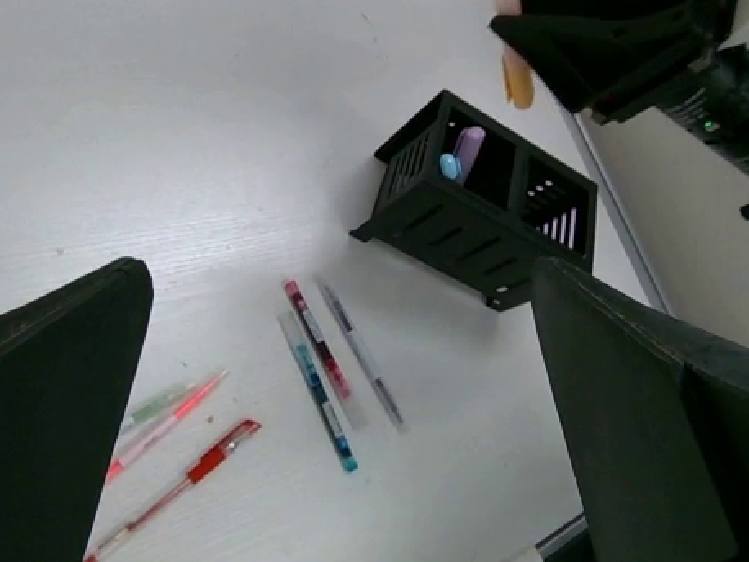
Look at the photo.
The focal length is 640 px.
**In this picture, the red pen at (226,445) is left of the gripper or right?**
left

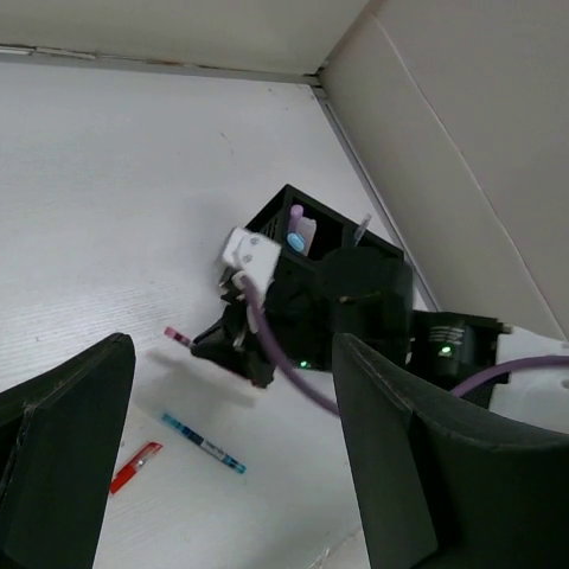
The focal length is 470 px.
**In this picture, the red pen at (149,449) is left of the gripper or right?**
left

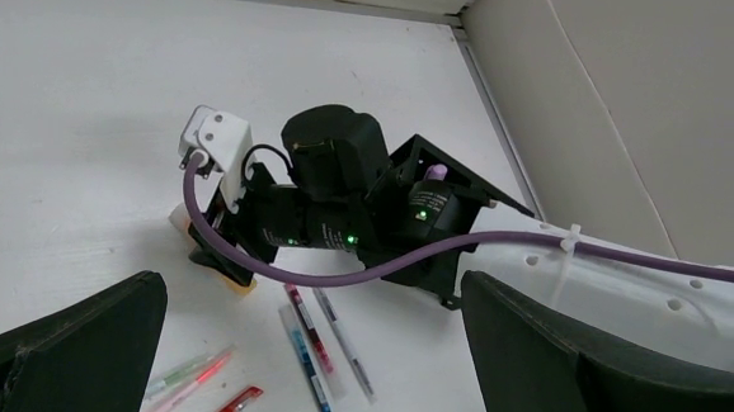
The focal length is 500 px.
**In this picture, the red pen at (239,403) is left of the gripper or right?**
left

